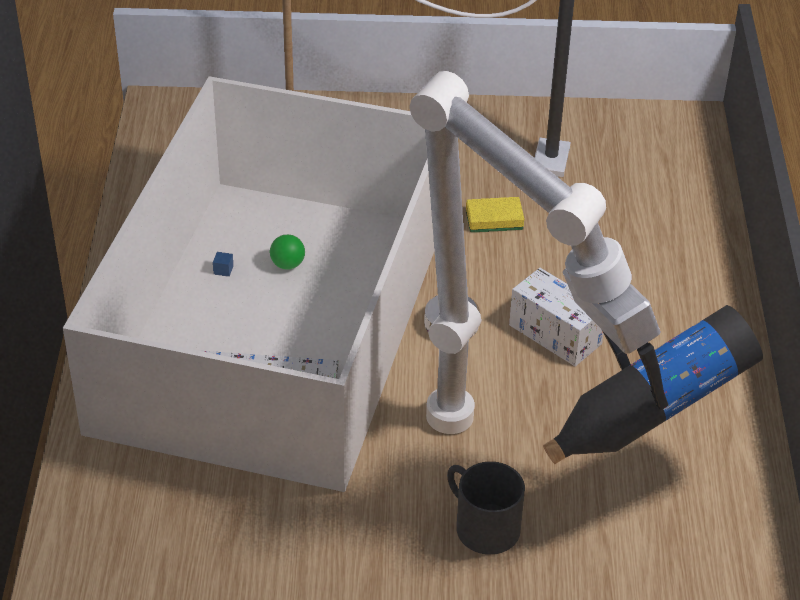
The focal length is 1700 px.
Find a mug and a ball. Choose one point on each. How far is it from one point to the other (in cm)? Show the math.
Mug: at (488, 495), depth ≈ 237.9 cm
Ball: at (287, 251), depth ≈ 269.7 cm
Offset in the image plane ≈ 46.3 cm
Depth offset = 269.7 − 237.9 = 31.8 cm
Distance = √(offset in the image plane² + depth offset²) = √(46.3² + 31.8²) = 56.2 cm
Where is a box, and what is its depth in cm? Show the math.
Location: (553, 317)
Opposite edges: (513, 288), (600, 343)
Span in the image = √((600 − 513)² + (343 − 288)²) = 103 px
Physical span ≈ 15.8 cm
Distance = focal length × physical span ÷ span in the image = 1700 × 15.8 ÷ 103 = 260.8 cm
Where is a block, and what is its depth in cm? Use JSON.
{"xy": [223, 264], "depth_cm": 270.5}
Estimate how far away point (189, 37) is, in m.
3.012
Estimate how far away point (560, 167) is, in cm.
291.6
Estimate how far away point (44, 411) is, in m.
3.328
